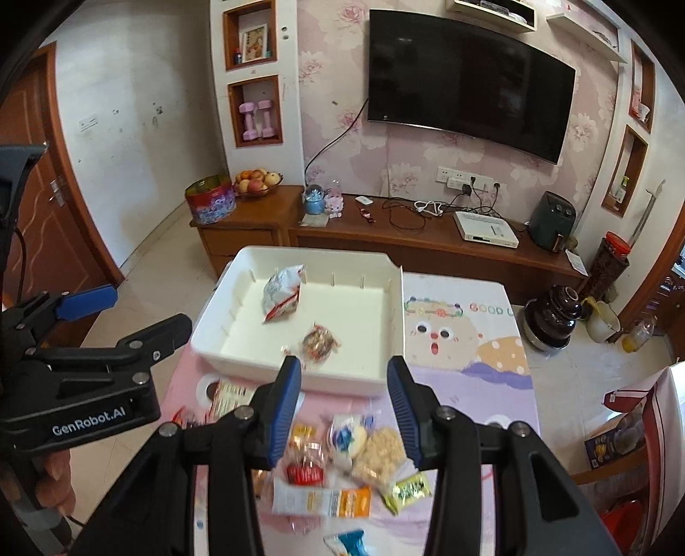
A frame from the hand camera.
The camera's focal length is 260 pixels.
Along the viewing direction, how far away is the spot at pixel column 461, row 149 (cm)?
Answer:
113.0 cm
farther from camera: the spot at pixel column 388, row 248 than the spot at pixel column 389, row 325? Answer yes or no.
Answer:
Yes
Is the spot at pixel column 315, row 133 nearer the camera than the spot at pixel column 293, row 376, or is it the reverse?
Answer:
The spot at pixel column 293, row 376
